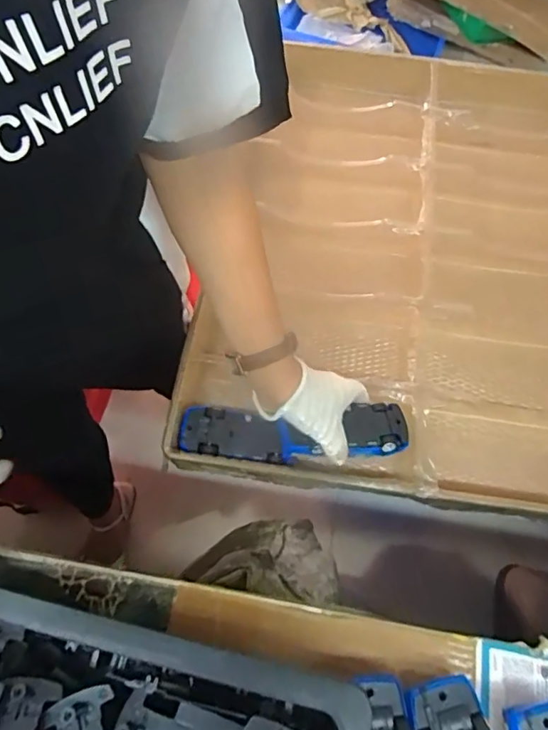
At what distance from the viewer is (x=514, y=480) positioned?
1.935 feet

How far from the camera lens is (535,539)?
1.08m

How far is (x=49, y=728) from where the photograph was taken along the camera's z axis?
0.35 metres

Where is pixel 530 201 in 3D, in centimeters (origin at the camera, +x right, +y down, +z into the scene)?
(38.0, -24.3, 71.3)

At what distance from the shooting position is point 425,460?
21.56 inches

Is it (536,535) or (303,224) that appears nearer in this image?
(303,224)

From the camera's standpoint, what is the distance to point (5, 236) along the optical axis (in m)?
0.74

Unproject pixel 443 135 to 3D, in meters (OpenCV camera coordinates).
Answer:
(0.250, -0.341, 0.709)

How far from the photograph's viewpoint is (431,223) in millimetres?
645

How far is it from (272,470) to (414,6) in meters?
1.53

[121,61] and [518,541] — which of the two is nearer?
[121,61]

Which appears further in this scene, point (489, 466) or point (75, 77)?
point (489, 466)

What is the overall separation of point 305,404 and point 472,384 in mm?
268

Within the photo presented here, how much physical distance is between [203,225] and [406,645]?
36.4cm

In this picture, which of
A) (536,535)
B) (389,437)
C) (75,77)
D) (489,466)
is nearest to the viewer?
(75,77)

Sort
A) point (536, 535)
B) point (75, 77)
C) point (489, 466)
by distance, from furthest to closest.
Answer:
point (536, 535) > point (489, 466) > point (75, 77)

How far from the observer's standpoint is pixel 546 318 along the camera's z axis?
628 millimetres

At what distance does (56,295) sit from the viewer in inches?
30.98

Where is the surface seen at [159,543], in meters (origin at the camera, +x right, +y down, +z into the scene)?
(-0.260, 0.400, 1.257)

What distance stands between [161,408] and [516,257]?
0.82m

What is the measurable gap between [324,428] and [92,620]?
229mm

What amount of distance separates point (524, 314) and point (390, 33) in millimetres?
1413

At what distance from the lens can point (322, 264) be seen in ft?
2.29
